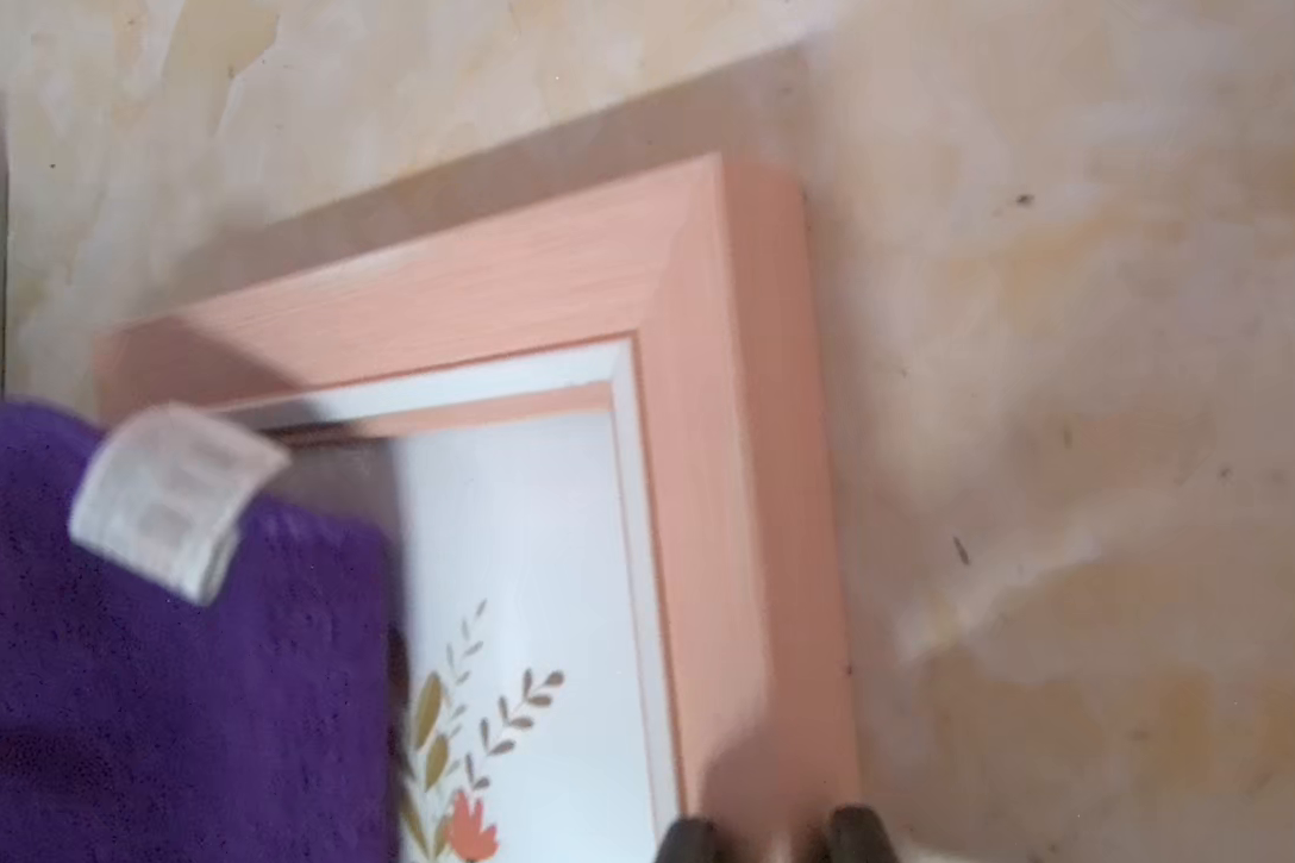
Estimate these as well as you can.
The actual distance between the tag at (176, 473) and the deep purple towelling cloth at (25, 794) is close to 5.6 cm.
